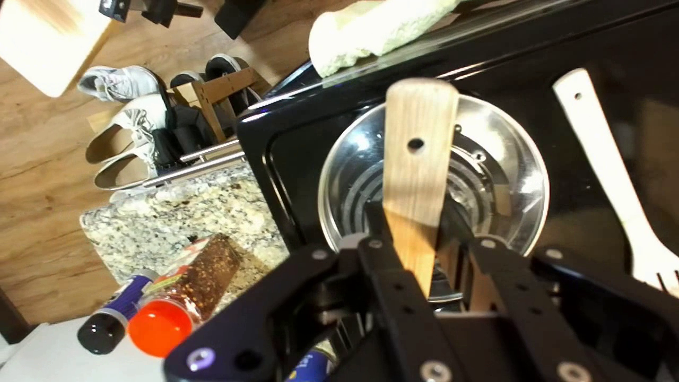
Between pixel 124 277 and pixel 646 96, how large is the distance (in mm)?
637

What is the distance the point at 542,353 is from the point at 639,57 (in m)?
0.359

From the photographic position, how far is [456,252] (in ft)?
0.471

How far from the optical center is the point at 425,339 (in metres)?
0.078

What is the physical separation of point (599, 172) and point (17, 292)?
7.390ft

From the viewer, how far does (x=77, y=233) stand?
1.583m

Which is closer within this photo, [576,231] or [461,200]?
[461,200]

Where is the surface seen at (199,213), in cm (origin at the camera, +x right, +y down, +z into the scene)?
(-18.0, 2.7, 48.9)

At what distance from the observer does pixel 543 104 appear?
0.348 m

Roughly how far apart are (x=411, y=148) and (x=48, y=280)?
6.792 ft

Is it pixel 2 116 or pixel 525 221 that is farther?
pixel 2 116

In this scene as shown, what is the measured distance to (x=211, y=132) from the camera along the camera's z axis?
85.6cm

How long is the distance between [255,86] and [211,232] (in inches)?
33.74

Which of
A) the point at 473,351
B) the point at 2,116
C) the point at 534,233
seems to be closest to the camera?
the point at 473,351

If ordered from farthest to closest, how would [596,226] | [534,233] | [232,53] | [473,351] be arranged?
[232,53] > [596,226] > [534,233] > [473,351]

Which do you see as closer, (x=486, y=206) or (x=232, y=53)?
(x=486, y=206)

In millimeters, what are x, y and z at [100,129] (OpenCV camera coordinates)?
(-555, -144, 895)

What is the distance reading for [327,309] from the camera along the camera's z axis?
0.119 m

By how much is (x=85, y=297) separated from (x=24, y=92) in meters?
0.887

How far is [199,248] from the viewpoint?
1.513 feet

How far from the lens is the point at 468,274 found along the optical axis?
5.22 inches

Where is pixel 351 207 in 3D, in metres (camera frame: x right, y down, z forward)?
(0.010, 0.015, 0.394)

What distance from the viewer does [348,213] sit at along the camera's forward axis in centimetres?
39.7
